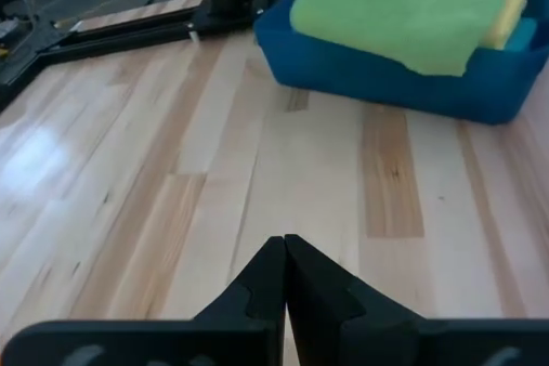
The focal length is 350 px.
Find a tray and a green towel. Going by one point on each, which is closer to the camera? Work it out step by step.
Tray: pixel (408, 90), depth ≈ 30.2 cm
Green towel: pixel (392, 25), depth ≈ 26.4 cm
Compare the depths: 26.4 < 30.2
Closer: green towel
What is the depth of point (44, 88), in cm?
57.5
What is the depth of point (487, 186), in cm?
24.7
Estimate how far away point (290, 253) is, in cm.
9.0
